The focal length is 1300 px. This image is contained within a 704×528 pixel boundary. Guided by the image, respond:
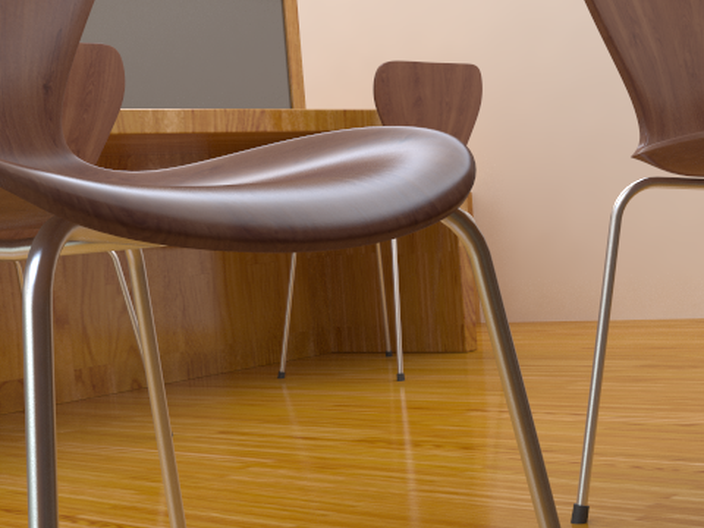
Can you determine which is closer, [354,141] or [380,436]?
[354,141]

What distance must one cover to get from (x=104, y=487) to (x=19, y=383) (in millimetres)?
1068

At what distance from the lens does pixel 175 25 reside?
329 cm

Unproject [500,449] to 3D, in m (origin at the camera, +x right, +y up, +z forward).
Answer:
(0.21, -0.27, 1.91)

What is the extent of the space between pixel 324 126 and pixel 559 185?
1256 mm

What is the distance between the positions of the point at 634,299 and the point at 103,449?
2.11 meters

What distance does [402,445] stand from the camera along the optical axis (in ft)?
6.58

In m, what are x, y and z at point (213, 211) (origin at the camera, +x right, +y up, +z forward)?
(-0.06, 0.02, 0.56)

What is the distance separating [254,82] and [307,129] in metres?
0.64

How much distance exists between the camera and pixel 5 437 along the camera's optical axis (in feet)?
7.92

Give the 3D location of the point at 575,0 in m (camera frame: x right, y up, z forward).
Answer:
(0.64, 0.76, 3.94)

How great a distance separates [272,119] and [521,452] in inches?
84.2

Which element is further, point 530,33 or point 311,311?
point 530,33

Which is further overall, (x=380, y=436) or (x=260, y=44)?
(x=260, y=44)

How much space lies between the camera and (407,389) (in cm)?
268

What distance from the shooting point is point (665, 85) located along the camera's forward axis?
1522mm

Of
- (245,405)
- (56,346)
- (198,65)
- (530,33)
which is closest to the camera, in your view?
(245,405)

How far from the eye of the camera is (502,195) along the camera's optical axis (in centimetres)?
414

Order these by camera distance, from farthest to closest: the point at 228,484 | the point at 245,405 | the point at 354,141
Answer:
the point at 245,405
the point at 228,484
the point at 354,141

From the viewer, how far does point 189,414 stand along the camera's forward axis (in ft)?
8.37

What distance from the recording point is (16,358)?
2819 mm

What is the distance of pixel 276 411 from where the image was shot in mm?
2498

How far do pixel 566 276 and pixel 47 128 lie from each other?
3.27m
